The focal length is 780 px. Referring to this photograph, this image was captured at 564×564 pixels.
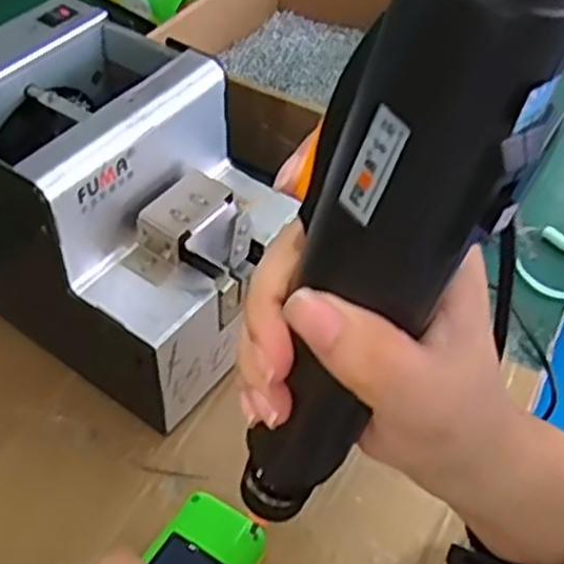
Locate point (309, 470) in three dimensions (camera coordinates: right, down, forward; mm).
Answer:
(10, 66, 278)

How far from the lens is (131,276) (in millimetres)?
382

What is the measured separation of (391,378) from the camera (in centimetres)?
20.3

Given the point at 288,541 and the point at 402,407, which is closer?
the point at 402,407

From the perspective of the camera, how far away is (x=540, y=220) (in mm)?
527

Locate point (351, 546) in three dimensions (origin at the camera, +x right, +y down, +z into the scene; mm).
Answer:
(33, 126, 380)

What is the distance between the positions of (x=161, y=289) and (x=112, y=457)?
9.6cm

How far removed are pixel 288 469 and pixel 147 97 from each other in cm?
19.3

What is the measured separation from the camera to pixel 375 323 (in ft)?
0.67

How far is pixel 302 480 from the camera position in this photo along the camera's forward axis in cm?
28.2

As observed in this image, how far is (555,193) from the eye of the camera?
1.793 ft

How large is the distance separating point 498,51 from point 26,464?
33.5 centimetres

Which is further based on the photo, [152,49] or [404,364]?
[152,49]

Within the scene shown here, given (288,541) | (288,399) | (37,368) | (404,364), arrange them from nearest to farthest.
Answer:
(404,364), (288,399), (288,541), (37,368)

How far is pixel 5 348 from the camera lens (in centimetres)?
44.3

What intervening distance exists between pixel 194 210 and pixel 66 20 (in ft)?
0.44

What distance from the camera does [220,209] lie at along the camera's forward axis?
0.39 metres

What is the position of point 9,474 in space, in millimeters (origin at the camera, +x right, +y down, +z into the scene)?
(-141, 99, 401)

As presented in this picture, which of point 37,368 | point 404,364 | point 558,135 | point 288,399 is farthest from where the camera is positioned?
point 558,135

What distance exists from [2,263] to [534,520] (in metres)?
0.31

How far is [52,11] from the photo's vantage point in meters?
0.42

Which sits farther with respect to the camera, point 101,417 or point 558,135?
point 558,135

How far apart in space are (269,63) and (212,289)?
11.71 inches
